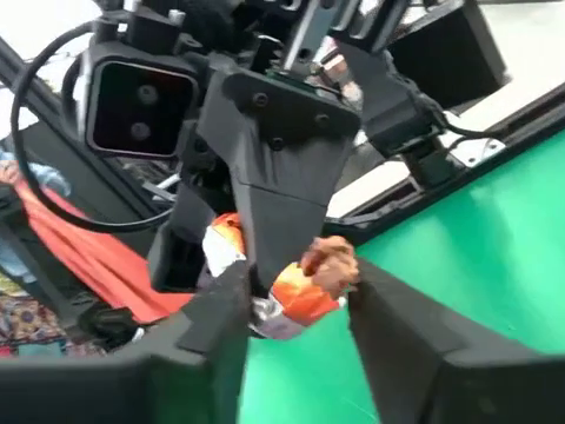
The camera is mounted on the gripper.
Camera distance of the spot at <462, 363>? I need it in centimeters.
5.6 cm
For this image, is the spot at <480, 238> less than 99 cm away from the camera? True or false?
true
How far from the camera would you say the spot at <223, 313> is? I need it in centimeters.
7.1 cm
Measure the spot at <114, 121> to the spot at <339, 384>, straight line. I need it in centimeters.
34.8 cm
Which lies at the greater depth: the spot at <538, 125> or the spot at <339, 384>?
the spot at <538, 125>
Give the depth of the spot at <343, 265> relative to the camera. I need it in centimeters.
9.5 cm
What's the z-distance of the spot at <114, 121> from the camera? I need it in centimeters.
15.0 cm
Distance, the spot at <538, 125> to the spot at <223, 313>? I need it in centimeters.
53.2 cm
